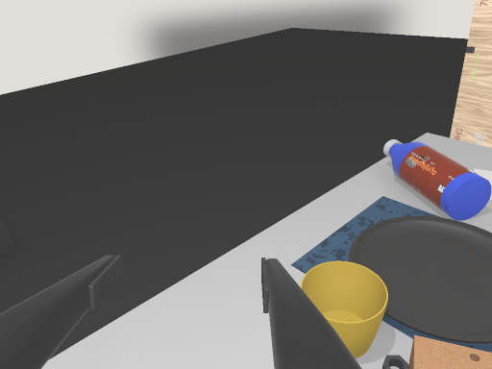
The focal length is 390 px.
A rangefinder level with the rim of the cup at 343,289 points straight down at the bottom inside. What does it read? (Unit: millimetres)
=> around 56mm
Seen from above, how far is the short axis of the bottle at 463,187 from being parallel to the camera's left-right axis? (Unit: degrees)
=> around 12 degrees
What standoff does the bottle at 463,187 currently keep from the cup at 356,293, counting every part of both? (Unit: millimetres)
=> around 194mm
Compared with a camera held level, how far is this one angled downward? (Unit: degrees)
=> around 29 degrees
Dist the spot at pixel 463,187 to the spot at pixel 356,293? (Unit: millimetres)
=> around 216mm
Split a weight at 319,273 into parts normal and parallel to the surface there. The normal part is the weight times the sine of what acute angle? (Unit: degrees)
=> around 5 degrees
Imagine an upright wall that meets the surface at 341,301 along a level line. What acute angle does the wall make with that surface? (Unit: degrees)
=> around 12 degrees
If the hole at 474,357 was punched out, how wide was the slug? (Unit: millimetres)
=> around 7mm
